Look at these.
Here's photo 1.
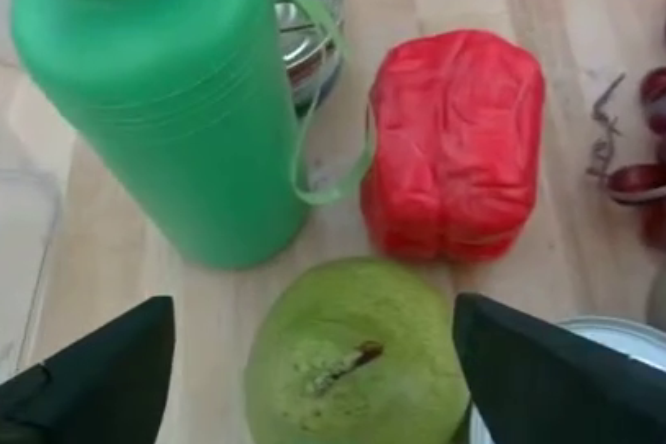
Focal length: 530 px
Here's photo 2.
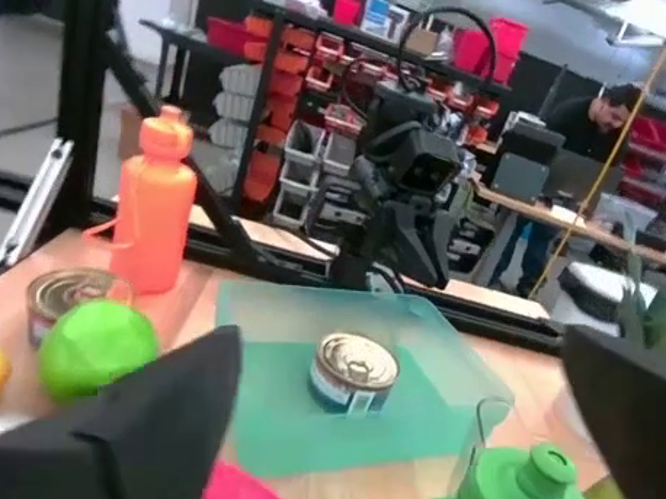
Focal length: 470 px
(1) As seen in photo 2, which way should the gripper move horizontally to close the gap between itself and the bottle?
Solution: left
